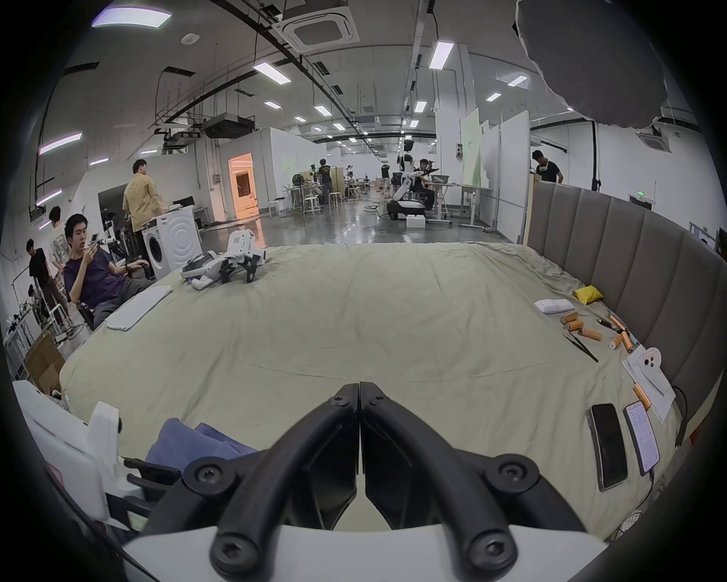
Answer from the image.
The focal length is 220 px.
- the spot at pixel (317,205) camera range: 5.33 m
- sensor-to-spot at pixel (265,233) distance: 3.89 m
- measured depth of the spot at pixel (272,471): 0.04 m
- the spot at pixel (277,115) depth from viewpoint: 5.20 m
